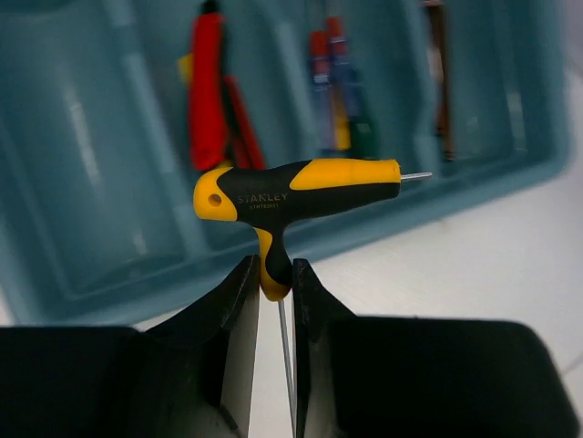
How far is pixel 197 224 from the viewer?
12.08 inches

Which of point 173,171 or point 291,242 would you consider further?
point 291,242

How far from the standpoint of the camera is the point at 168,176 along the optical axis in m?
0.28

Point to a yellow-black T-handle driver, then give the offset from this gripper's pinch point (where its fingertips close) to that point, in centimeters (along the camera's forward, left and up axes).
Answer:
[301,188], offset (-2.7, -1.0, 2.9)

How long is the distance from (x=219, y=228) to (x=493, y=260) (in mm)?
346

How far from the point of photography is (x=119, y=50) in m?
0.27

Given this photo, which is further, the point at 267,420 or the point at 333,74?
the point at 267,420

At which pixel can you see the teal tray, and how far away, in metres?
(100,182), 0.322 metres

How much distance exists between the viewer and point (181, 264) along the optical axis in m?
0.31

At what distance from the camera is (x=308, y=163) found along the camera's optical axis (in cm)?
12.4

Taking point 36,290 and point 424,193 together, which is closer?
point 36,290

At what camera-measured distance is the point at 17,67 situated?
293 mm

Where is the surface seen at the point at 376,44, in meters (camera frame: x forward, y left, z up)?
(0.345, -0.087, 0.176)

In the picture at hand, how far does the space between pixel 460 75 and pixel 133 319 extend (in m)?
0.40

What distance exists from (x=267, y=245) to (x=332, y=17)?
12.00 inches

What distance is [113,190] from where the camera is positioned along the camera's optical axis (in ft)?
1.07

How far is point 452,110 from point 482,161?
65 mm

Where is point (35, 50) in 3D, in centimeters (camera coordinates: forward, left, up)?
(29.7, 21.2, 14.6)

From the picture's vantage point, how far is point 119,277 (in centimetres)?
31.6
